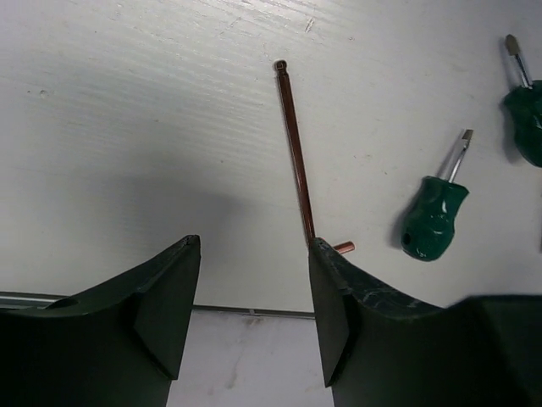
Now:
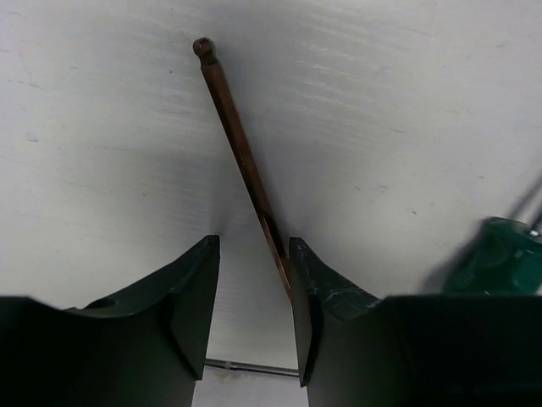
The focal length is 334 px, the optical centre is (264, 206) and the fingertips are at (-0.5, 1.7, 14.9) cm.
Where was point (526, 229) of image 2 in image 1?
[446, 180]
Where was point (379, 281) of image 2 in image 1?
[363, 226]
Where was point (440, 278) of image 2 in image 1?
[400, 221]
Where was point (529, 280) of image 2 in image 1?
[451, 207]
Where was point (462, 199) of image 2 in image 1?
[411, 164]
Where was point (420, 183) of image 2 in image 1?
[389, 153]
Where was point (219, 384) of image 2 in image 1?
[245, 330]
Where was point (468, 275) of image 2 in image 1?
[418, 210]
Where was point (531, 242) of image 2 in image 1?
[450, 184]
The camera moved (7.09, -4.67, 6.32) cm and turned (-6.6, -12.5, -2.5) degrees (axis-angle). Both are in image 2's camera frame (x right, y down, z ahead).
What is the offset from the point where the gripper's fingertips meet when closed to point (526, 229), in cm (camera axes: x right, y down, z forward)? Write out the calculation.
Same point in image 1: (446, 180)
Lens distortion: small
With the camera's turn undone = (446, 180) rotated by (6.6, 12.5, 2.5) degrees = (562, 144)
Disparity in y = 144 − 229 = -85 px
Pixels from centre = 144 − 206 = -62 px
Depth = (focal length × move down − pixels from centre × move ahead) ÷ disparity = (334 × (-4.67) − (-62) × 6.32) ÷ (-85) = (-1559.78 − (-391.84)) ÷ (-85) = -1167.94 ÷ (-85) = 13.7 cm
Right of the camera ≈ 10.9 cm
Down from the camera ≈ 0.9 cm
Offset = (right, down, depth) − fingertips = (10.9, 0.9, 13.7) − (-0.5, 1.7, 14.9) = (11.4, -0.8, -1.2) cm
Is that point where the fingertips would close? no
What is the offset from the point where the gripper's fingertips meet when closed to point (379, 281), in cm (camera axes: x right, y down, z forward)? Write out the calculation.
Same point in image 1: (363, 226)
Lens distortion: small
With the camera's turn undone = (363, 226) rotated by (6.6, 12.5, 2.5) degrees = (449, 194)
Disparity in y = 194 − 281 = -87 px
Pixels from centre = 194 − 206 = -12 px
Depth = (focal length × move down − pixels from centre × move ahead) ÷ disparity = (334 × (-4.67) − (-12) × 6.32) ÷ (-87) = (-1559.78 − (-75.84)) ÷ (-87) = -1483.94 ÷ (-87) = 17.1 cm
Right of the camera = (x − centre x) × depth ÷ focal length = (379 − 264) × 17.1 ÷ 334 = 5.9 cm
Down from the camera = (y − centre y) × depth ÷ focal length = (281 − 206) × 17.1 ÷ 334 = 3.8 cm
Offset = (right, down, depth) − fingertips = (5.9, 3.8, 17.1) − (-0.5, 1.7, 14.9) = (6.4, 2.1, 2.2) cm
Is that point where the fingertips would close? no
